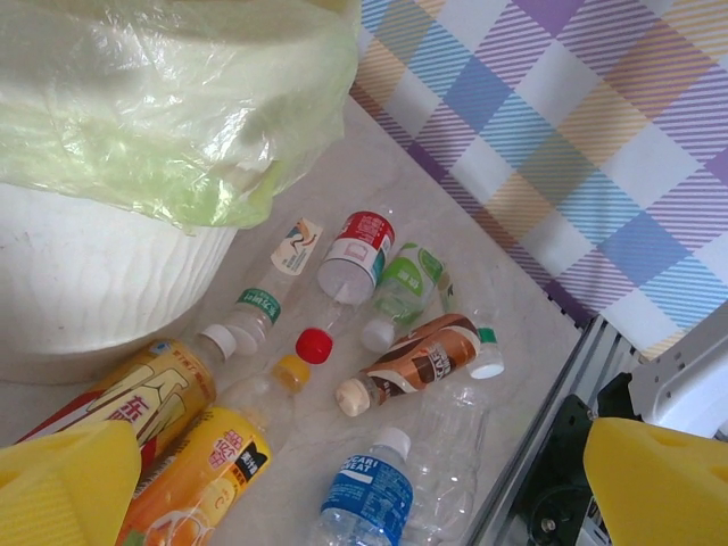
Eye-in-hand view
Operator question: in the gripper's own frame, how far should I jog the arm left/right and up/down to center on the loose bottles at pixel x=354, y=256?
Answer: It's 0.003 m to the left and 0.113 m down in the gripper's frame.
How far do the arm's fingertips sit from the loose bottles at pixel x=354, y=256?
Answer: The gap is 0.371 m.
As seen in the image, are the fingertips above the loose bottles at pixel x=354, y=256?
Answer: No.
